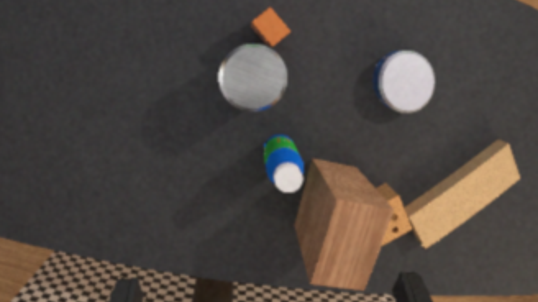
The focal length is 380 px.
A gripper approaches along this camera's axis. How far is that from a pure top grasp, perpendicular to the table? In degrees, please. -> 15 deg
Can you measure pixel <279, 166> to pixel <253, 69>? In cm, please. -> 10.9 cm
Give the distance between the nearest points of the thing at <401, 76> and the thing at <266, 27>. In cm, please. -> 13.3 cm
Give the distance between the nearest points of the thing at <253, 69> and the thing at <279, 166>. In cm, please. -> 5.4 cm
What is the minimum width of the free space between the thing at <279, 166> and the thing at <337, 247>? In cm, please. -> 2.7 cm
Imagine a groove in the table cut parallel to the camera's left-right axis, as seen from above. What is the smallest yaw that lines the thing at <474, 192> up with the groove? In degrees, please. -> 34 deg
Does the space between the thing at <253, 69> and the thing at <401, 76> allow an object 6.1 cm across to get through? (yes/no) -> yes
